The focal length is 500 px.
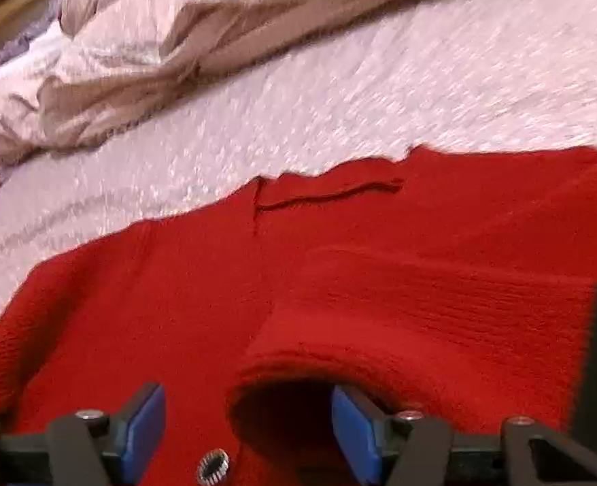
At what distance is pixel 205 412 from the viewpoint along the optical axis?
0.888ft

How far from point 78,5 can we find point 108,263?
3.065ft

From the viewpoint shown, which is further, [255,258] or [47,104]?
[47,104]

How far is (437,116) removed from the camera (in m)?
0.396

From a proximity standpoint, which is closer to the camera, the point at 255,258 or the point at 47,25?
the point at 255,258

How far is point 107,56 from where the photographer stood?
2.321ft

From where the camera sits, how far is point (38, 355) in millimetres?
360

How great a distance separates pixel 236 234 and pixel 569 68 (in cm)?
30.8

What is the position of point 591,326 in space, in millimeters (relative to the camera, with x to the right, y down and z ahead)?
(116, 31, 173)

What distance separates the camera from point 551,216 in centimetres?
23.5

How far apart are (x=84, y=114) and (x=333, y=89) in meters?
0.447

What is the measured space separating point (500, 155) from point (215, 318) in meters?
0.214

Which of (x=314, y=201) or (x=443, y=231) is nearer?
(x=443, y=231)

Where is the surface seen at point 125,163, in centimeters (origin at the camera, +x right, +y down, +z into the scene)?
(-22.6, -10.6, 63.5)

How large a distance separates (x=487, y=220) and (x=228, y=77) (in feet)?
1.669

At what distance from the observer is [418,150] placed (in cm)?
35.2

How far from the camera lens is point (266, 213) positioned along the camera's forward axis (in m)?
0.390

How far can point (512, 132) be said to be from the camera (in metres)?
0.340

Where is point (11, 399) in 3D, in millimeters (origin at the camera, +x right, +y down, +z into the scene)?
(-216, 118, 327)

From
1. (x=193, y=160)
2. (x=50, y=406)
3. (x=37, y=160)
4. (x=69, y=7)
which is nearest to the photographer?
(x=50, y=406)

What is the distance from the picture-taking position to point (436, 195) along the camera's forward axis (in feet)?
1.023

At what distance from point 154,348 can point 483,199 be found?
0.768ft

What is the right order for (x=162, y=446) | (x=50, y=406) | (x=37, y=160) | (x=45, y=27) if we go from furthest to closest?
(x=45, y=27), (x=37, y=160), (x=50, y=406), (x=162, y=446)
